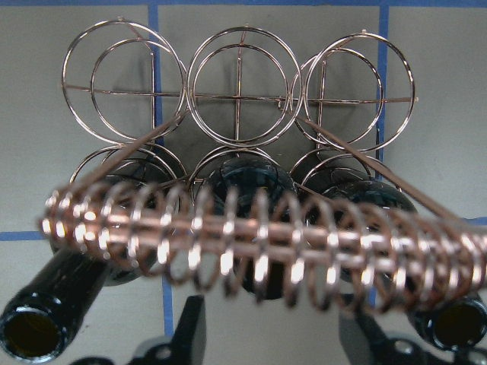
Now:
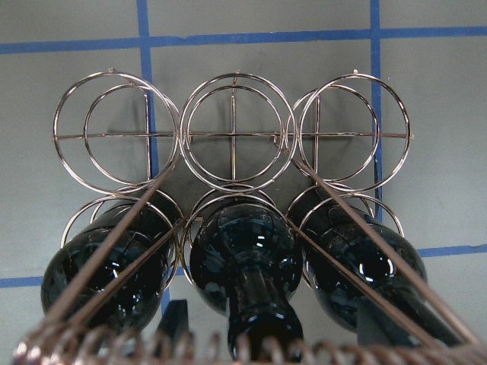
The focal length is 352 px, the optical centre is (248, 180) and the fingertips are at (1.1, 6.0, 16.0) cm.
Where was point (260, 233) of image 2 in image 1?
[264, 183]
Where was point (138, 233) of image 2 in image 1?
[143, 183]
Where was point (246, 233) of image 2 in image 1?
[250, 182]
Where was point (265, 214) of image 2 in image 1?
[269, 164]
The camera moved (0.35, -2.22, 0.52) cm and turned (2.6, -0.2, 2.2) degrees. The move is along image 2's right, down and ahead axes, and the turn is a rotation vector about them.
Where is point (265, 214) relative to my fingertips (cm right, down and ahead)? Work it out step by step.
Same point in image 1: (269, 164)
Lens distortion: small
Corrected for the turn = (269, 164) rotated by (-2.6, 0.2, -2.2) degrees = (270, 179)
Shift in y = 179 - 214 = -35 px
Pixels from centre = 179 - 180 = -1 px
Depth = (focal length * move down - pixels from centre * move ahead) / shift = (352 * (-2.22) - (-1) * 0.52) / (-35) = (-781.44 - (-0.52)) / (-35) = -780.92 / (-35) = 22.3 cm
Right of the camera = (x - centre x) * depth / focal length = (265 - 248) * 22.3 / 352 = 1.1 cm
Down from the camera = (y - centre y) * depth / focal length = (214 - 180) * 22.3 / 352 = 2.2 cm
Offset = (right, down, depth) - fingertips = (1.1, 2.2, 22.3) - (1.1, 6.0, 16.0) = (0.0, -3.8, 6.3) cm
Between the fingers? no
